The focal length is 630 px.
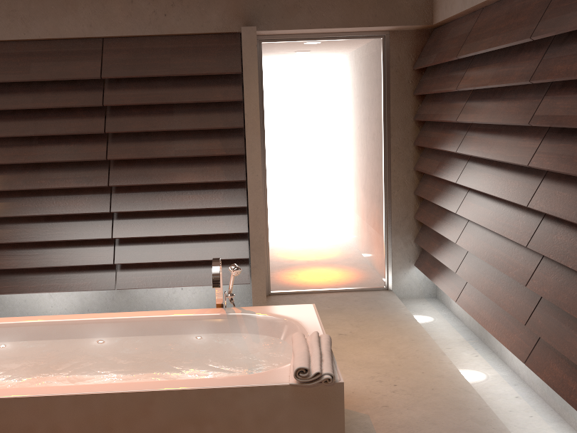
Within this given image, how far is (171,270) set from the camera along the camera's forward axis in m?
4.62

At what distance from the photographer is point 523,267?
3124 mm

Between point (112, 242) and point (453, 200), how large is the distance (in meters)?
2.40

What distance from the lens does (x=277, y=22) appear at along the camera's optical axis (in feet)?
14.4

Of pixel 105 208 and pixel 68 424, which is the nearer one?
pixel 68 424

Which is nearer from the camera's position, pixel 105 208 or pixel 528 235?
pixel 528 235

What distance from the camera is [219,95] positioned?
173 inches

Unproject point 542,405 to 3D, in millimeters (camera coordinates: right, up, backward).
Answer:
(1265, -942, -3250)

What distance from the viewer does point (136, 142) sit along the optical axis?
14.6 feet

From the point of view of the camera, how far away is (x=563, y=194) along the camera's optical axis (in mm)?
2725

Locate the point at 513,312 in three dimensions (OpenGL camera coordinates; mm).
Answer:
(1111, -475, -3193)

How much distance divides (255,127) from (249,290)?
4.24ft

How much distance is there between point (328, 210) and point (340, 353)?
1.43 metres

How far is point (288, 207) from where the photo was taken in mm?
4910

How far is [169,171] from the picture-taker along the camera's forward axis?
4.48 meters

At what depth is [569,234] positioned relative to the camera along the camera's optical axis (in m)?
2.72

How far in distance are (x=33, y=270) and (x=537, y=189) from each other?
346cm

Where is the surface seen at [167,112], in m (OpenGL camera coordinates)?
(-0.86, 0.74, -4.44)

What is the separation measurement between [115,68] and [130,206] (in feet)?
3.19

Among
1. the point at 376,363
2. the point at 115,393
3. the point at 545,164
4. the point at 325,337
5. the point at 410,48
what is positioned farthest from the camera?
the point at 410,48

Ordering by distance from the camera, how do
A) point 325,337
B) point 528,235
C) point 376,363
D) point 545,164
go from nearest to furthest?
1. point 325,337
2. point 545,164
3. point 528,235
4. point 376,363

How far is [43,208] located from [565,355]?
3445 millimetres

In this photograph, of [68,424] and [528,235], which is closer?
[68,424]
